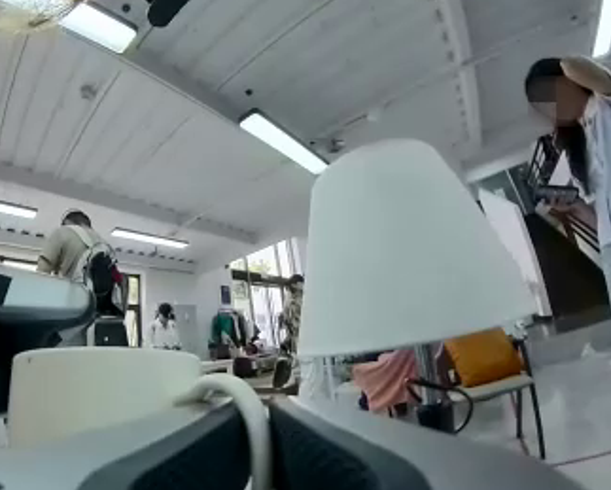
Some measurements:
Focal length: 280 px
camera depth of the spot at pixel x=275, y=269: 6.3 metres.
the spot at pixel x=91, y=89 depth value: 1.8 metres.
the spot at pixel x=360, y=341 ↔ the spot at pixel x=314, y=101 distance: 2.8 metres.
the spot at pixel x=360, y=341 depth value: 0.2 metres.
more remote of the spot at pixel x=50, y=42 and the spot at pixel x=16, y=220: The spot at pixel x=16, y=220.
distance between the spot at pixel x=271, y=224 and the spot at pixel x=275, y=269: 1.6 metres.
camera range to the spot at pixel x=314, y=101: 2.6 metres.
